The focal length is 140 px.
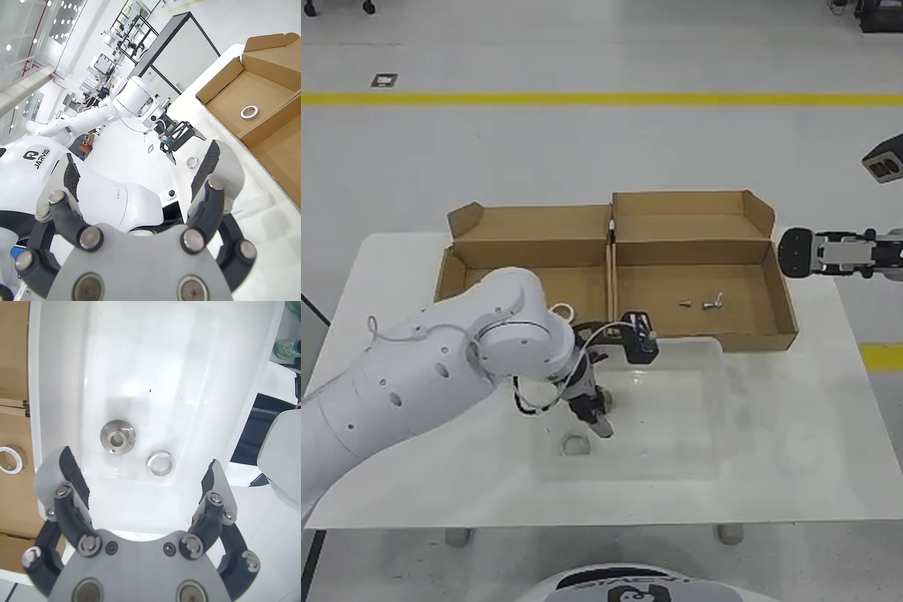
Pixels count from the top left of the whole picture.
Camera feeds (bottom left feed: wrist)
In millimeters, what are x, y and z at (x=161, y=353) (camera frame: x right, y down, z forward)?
(15, -135, 187)

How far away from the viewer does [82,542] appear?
0.05 metres

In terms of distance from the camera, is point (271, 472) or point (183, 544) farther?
point (271, 472)

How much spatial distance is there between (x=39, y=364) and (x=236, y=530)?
180 millimetres

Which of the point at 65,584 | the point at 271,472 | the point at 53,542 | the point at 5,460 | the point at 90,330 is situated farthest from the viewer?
the point at 271,472

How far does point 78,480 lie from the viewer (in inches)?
3.71

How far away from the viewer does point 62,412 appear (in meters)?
0.20

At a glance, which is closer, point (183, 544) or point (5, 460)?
point (183, 544)

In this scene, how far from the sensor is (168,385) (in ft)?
0.66

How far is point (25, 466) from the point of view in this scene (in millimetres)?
211

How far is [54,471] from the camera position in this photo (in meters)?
0.08

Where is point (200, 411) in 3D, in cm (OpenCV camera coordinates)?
(8.0, -6.3, 22.2)

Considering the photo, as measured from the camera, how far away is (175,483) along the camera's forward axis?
264 millimetres

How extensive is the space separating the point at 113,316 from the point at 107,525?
0.36 m

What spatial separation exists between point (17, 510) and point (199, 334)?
0.44 m

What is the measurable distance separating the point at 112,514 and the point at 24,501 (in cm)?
17.7

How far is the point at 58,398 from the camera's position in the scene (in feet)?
0.60
